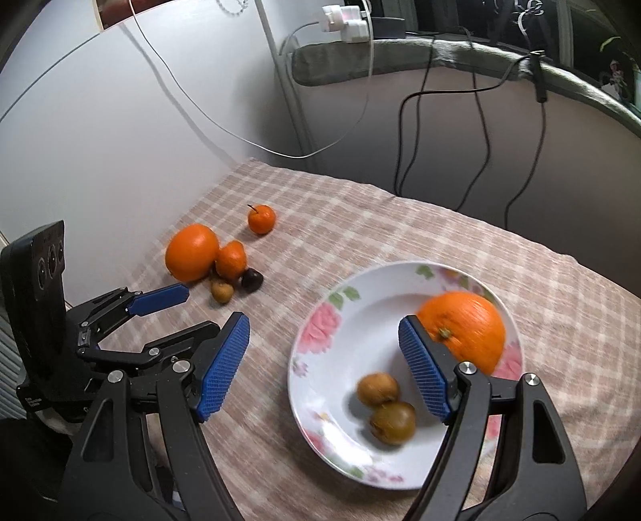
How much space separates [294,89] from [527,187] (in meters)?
0.48

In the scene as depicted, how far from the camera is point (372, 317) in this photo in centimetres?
19.7

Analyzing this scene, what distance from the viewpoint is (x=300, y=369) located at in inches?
6.49

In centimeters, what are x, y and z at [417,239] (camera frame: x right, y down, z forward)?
(10.4, -1.5, 25.5)

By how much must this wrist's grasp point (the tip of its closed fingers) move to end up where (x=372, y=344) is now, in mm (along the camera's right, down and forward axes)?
(41, 38, 60)

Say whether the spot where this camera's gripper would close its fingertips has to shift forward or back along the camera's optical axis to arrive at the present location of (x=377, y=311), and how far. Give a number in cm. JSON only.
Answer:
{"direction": "forward", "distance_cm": 6.9}

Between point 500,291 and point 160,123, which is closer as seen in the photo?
point 500,291

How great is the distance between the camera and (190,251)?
0.837 feet

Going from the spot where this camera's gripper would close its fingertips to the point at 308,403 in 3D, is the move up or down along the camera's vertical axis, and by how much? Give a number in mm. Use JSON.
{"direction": "down", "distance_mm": 69}

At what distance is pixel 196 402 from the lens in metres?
0.06

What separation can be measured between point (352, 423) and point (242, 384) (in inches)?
4.06

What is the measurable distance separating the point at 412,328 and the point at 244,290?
0.21 meters

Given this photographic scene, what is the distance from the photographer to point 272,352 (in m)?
0.21

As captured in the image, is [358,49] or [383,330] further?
[358,49]

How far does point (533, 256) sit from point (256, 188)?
1.353 feet

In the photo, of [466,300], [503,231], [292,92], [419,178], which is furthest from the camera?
[292,92]

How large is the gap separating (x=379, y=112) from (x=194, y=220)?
366mm

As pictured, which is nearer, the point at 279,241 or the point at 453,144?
the point at 279,241

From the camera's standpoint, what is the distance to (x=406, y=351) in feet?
0.32

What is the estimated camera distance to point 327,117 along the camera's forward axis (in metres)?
0.45

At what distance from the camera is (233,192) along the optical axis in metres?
0.40

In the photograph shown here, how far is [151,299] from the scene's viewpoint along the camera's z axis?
171 millimetres

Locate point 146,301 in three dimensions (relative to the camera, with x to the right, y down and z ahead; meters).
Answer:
(-0.149, 0.041, 0.168)

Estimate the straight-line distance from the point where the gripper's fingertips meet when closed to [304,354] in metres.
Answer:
0.06

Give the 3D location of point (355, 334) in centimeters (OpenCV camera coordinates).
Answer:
(2.8, 6.6, 19.2)

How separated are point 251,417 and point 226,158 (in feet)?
1.45

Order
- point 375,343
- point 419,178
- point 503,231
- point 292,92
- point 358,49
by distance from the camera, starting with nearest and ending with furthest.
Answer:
point 375,343
point 503,231
point 358,49
point 419,178
point 292,92
